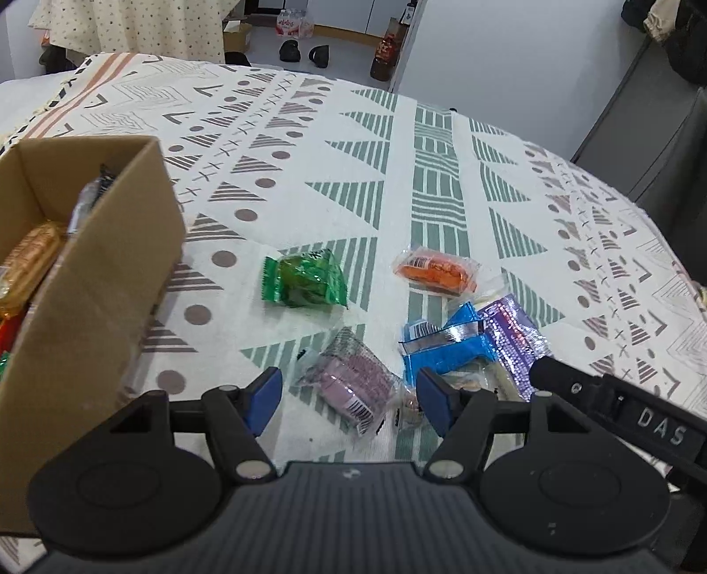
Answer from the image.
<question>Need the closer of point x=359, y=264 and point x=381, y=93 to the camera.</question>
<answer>Point x=359, y=264</answer>
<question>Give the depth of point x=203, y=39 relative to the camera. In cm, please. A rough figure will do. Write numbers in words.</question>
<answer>Fifty-five centimetres</answer>
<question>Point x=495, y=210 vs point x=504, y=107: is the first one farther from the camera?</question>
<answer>No</answer>
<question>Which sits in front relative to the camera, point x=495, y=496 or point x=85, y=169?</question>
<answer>Point x=495, y=496</answer>
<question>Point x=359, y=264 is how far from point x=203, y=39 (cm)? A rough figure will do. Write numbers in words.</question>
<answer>Seventy-six centimetres</answer>
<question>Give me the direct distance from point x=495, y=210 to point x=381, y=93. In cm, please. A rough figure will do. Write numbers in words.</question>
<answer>Twenty-six centimetres</answer>
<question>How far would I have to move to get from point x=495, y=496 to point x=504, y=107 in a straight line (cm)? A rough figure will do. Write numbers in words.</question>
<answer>One hundred fifty-five centimetres</answer>
